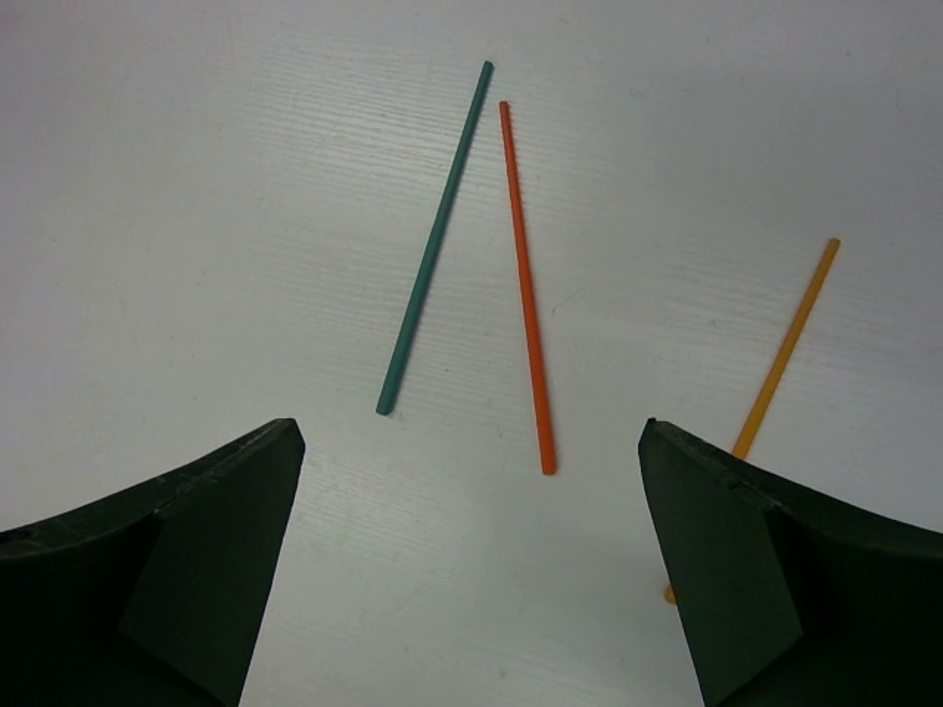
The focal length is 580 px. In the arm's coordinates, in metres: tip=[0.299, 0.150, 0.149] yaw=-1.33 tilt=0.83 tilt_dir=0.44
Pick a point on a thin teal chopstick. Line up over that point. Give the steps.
Thin teal chopstick: pixel (423, 279)
Spot straight below the gripper: (533, 378)
Offset right in the image: about -0.056 m
Offset up in the image: about 0.051 m
Image right, in the arm's axes = (cos(yaw), sin(yaw)) = (cos(-1.33), sin(-1.33)) = (0.238, -0.971)
Image up, in the arm's axes = (-sin(yaw), cos(yaw)) = (0.971, 0.238)
Move = offset right * image right + offset up * image up = -0.056 * (0.238, -0.971) + 0.051 * (0.971, 0.238) = (0.036, 0.067) m
Target = tip + move = (0.299, 0.150) + (0.036, 0.067) = (0.335, 0.217) m
Length of the move = sqrt(0.036^2 + 0.067^2) = 0.076 m
Lined up before the move (within 0.02 m)? 0.076 >= 0.02, so no
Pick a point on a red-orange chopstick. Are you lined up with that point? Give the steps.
Red-orange chopstick: pixel (535, 349)
Spot straight below the gripper: (533, 378)
Offset right in the image: about 0.000 m
Offset up in the image: about 0.014 m
Image right, in the arm's axes = (cos(yaw), sin(yaw)) = (cos(-1.33), sin(-1.33)) = (0.238, -0.971)
Image up, in the arm's axes = (-sin(yaw), cos(yaw)) = (0.971, 0.238)
Move = offset right * image right + offset up * image up = 0.000 * (0.238, -0.971) + 0.014 * (0.971, 0.238) = (0.014, 0.003) m
Target = tip + move = (0.299, 0.150) + (0.014, 0.003) = (0.313, 0.153) m
Length of the move = sqrt(0.014^2 + 0.003^2) = 0.014 m
Lined up (within 0.02 m)? 0.014 < 0.02, so yes
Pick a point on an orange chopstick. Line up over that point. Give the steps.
Orange chopstick: pixel (781, 361)
Spot straight below the gripper: (533, 378)
Offset right in the image: about 0.114 m
Offset up in the image: about 0.009 m
Image right, in the arm's axes = (cos(yaw), sin(yaw)) = (cos(-1.33), sin(-1.33)) = (0.238, -0.971)
Image up, in the arm's axes = (-sin(yaw), cos(yaw)) = (0.971, 0.238)
Move = offset right * image right + offset up * image up = 0.114 * (0.238, -0.971) + 0.009 * (0.971, 0.238) = (0.036, -0.109) m
Target = tip + move = (0.299, 0.150) + (0.036, -0.109) = (0.335, 0.041) m
Length of the move = sqrt(0.036^2 + (-0.109)^2) = 0.115 m
Lined up before the move (within 0.02 m)? 0.115 >= 0.02, so no
